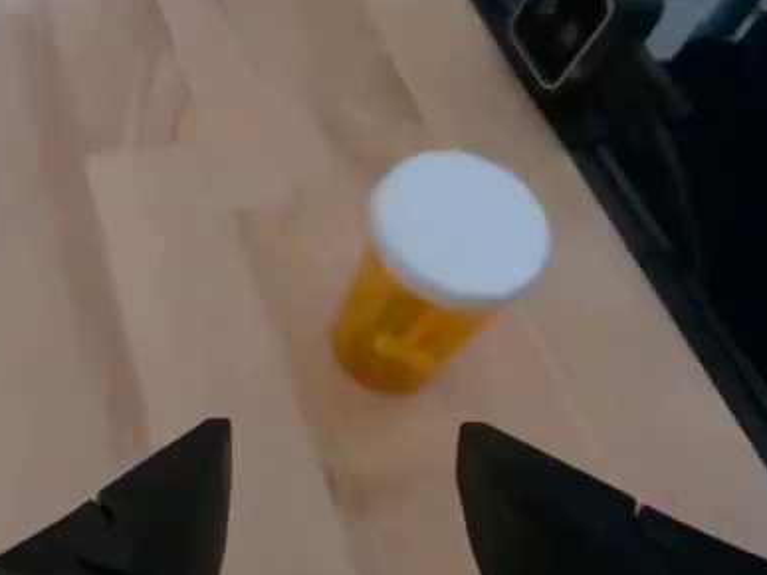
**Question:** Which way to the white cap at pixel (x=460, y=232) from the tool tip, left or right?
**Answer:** Pretty sure it's right.

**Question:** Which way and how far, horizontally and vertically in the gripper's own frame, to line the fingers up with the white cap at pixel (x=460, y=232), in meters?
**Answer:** Move the gripper 0.030 meters right and 0.028 meters up.

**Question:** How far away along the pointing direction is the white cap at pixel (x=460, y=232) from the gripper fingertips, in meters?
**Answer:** 0.060 meters ahead.

